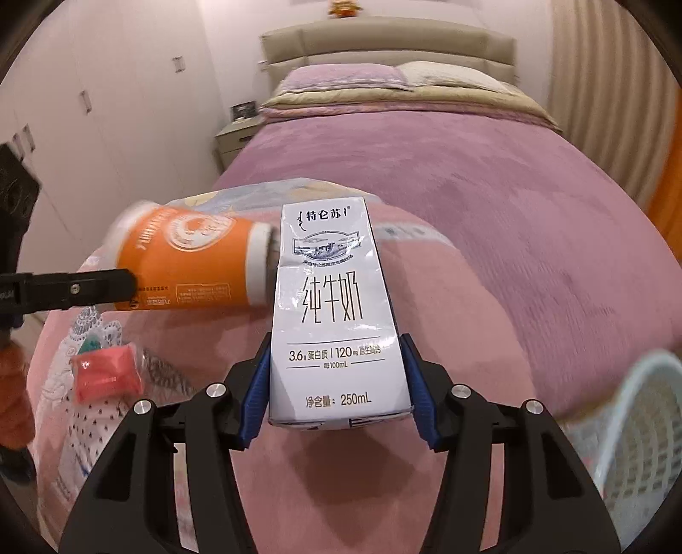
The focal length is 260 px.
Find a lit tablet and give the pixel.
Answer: not found
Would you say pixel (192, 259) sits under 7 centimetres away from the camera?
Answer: no
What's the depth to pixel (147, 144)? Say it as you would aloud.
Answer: one hundred centimetres
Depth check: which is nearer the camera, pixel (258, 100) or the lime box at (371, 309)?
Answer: not in the image
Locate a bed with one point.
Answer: (511, 221)
